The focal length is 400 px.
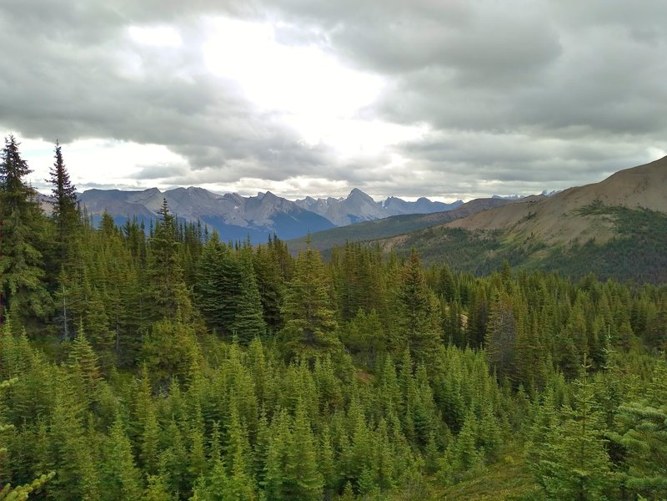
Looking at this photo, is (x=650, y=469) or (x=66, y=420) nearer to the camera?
(x=650, y=469)

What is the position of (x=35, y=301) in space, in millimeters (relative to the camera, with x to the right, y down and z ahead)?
(-29934, 5066, 40375)

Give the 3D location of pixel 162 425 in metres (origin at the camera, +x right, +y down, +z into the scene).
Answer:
(-12.25, 12.48, 28.73)

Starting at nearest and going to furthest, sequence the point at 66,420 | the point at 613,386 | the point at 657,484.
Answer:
the point at 657,484, the point at 613,386, the point at 66,420

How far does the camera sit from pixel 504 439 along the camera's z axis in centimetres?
3944

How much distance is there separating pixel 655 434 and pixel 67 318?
47296 mm

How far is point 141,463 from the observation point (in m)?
26.2

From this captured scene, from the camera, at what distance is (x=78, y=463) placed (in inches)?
885

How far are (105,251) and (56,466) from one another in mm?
47365

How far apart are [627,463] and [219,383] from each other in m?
25.1

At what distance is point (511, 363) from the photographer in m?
65.8

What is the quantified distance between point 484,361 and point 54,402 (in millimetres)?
53512

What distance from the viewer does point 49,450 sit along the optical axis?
23703 millimetres

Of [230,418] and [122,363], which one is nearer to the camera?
[230,418]

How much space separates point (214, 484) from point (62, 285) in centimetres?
3086

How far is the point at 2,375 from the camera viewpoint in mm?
27656

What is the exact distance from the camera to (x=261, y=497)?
21.2m

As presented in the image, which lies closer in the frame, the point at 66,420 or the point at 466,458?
the point at 66,420

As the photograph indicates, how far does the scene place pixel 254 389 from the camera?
3294 centimetres

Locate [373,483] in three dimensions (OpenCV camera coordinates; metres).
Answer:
(2.42, 14.24, 24.56)

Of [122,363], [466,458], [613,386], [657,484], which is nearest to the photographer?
[657,484]

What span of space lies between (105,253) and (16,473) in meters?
43.8

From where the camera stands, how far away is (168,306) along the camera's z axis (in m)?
44.2
